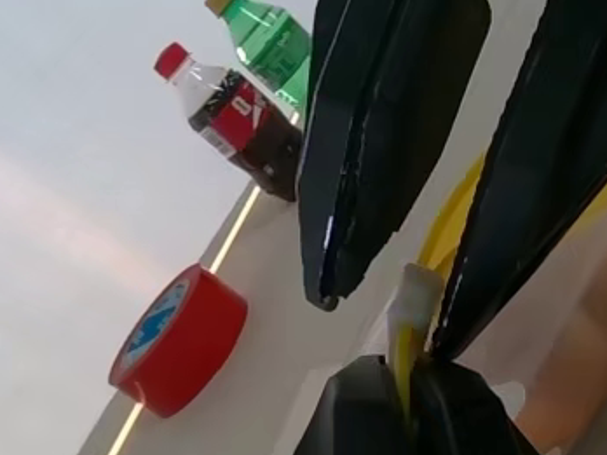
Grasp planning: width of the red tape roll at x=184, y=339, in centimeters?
10.2 centimeters
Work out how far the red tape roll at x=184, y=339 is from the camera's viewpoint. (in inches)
18.9 inches
